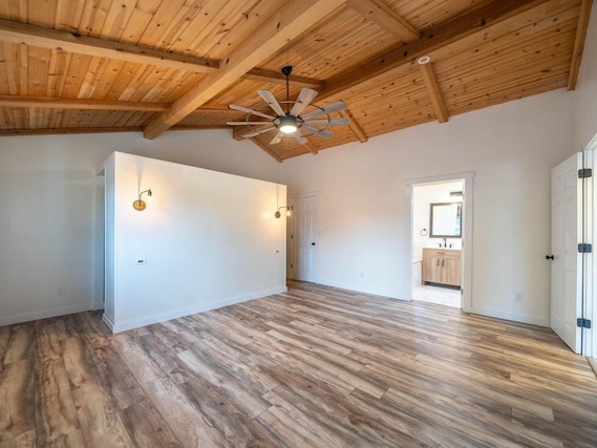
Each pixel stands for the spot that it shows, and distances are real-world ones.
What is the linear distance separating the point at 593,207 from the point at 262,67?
4110 mm

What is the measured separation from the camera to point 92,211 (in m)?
4.32

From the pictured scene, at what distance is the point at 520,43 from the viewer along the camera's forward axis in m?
3.19

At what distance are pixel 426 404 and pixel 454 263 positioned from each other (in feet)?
15.4

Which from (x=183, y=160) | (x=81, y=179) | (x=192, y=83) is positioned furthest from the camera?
(x=183, y=160)

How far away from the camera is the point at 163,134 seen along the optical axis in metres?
5.06

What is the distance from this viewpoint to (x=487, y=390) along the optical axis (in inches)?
91.9

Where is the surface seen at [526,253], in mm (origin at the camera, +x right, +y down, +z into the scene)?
(3312, 427, 3989)

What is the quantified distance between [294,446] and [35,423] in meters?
1.87

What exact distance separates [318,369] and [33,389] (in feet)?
8.29

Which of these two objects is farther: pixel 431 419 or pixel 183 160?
pixel 183 160

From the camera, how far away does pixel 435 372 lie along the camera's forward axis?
2602mm

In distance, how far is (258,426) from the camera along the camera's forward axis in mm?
1864

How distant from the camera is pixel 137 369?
254 centimetres

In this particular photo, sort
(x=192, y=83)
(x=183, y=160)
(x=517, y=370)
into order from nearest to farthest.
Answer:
(x=517, y=370)
(x=192, y=83)
(x=183, y=160)

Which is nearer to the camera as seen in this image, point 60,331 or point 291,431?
point 291,431

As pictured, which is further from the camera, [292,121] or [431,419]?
[292,121]

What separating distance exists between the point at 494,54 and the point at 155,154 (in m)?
5.45

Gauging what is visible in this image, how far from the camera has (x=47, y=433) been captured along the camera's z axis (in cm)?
173

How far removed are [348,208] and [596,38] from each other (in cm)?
397

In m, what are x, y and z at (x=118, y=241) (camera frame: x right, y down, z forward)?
(-2.43, 0.24, 3.43)

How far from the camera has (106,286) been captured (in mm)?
3744

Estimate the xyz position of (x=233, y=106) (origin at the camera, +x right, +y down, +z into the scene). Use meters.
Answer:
(-0.73, -1.30, 2.88)
